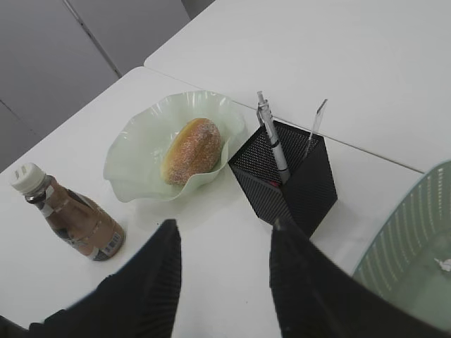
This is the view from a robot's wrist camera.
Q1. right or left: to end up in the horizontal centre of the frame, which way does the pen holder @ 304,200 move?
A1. left

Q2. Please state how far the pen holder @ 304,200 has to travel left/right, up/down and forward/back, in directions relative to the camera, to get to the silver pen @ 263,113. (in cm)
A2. 4.0 to the left, 9.0 up and 1.3 forward

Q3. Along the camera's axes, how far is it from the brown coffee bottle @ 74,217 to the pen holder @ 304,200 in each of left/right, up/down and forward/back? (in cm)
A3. 26.0 to the right, 2.9 up and 6.5 back

